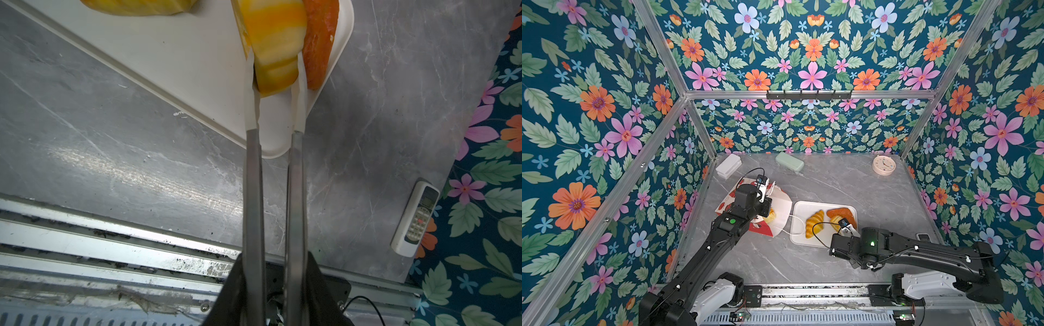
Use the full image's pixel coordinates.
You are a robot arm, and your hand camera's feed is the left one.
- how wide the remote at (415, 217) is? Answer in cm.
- I'd estimate 5.3 centimetres.
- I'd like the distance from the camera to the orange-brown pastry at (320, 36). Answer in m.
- Maybe 0.196 metres.
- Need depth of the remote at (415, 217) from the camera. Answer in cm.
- Close to 33.1 centimetres.
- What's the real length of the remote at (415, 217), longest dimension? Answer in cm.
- That's around 13.5 centimetres.
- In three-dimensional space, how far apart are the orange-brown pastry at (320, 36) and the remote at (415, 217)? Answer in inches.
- I'd say 13.1 inches.
